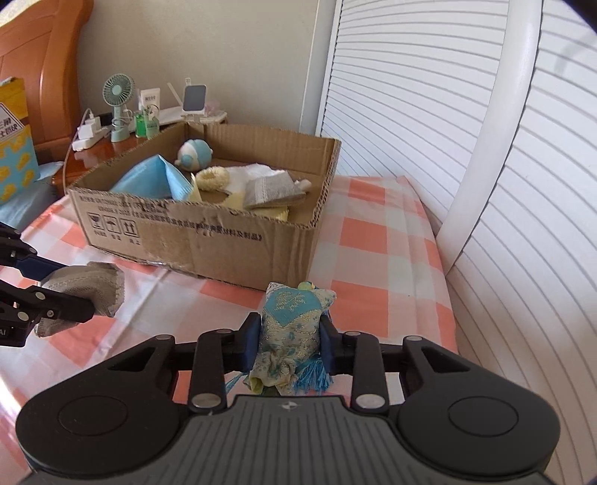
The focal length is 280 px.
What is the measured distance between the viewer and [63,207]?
29.9 cm

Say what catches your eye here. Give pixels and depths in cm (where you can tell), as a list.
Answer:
- wooden side table [89, 153]: 58.9 cm
- box [223, 243]: 20.5 cm
- blue embroidered sachet [291, 320]: 13.9 cm
- cream ring [212, 177]
- small fan [117, 100]: 59.0 cm
- pouch [93, 287]: 14.7 cm

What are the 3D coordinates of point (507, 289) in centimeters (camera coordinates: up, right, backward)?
(-3.7, 23.2, -23.3)

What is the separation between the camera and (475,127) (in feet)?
0.94

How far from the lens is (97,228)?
228mm

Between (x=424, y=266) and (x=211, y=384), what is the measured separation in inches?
10.86

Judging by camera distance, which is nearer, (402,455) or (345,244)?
(402,455)

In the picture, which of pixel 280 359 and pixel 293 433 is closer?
pixel 293 433

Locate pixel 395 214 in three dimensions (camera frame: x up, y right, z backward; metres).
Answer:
(0.056, 0.141, -0.359)

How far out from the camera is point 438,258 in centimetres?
30.3

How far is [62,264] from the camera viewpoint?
0.513 feet

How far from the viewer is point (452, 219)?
1.032 feet

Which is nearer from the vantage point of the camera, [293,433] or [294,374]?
[293,433]

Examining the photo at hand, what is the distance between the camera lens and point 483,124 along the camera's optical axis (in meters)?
0.24

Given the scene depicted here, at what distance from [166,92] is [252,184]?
2.478ft

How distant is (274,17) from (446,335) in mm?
977

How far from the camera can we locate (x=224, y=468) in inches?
1.57

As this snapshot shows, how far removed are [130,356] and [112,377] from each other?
16mm
